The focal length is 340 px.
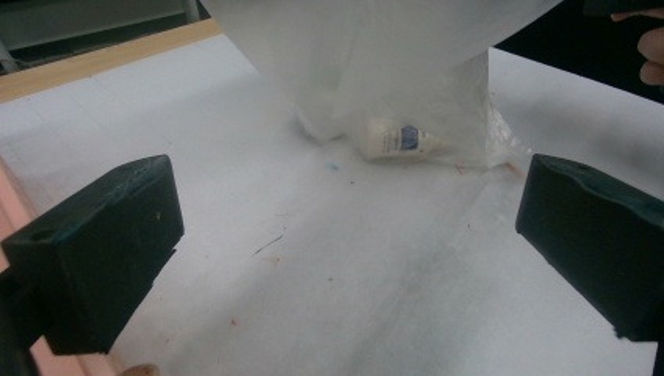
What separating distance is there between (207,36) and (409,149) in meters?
0.32

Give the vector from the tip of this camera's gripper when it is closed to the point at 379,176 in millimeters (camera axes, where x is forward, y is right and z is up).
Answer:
(163, 33, 5)

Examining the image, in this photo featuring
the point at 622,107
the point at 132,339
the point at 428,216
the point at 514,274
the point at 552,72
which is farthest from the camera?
the point at 552,72

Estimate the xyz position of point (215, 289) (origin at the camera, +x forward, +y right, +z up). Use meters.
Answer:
(0.198, -0.068, -0.059)

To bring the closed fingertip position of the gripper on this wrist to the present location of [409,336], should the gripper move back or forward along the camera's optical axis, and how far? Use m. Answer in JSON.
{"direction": "forward", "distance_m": 0.079}

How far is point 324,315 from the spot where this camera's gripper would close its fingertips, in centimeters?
11.4

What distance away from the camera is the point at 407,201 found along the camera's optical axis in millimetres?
255

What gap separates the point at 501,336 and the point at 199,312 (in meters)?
0.17

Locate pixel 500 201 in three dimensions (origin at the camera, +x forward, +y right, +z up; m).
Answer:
(0.261, 0.129, -0.010)

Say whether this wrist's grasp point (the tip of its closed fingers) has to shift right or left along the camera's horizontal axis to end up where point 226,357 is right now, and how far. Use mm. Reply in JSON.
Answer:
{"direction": "left", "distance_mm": 59}

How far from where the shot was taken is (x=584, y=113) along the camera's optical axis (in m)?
0.35

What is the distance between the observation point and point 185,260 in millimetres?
210

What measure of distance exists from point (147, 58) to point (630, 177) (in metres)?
0.49

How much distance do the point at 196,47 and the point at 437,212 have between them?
0.34 metres

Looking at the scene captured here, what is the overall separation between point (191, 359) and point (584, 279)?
6.89 inches

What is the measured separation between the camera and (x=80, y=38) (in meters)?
1.39

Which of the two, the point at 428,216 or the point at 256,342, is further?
the point at 428,216

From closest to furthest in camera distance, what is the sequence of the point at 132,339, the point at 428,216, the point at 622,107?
the point at 132,339 < the point at 428,216 < the point at 622,107

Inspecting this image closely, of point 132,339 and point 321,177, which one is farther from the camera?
point 321,177

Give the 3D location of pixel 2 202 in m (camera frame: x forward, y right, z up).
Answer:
(0.214, -0.209, -0.009)

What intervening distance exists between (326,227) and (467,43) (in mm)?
144

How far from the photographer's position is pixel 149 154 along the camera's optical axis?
272mm

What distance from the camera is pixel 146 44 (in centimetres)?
42.4

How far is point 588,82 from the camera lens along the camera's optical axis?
39.7cm

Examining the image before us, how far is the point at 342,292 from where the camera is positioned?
0.20m

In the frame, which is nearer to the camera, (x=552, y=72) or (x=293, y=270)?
(x=293, y=270)

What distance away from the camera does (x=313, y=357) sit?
0.577ft
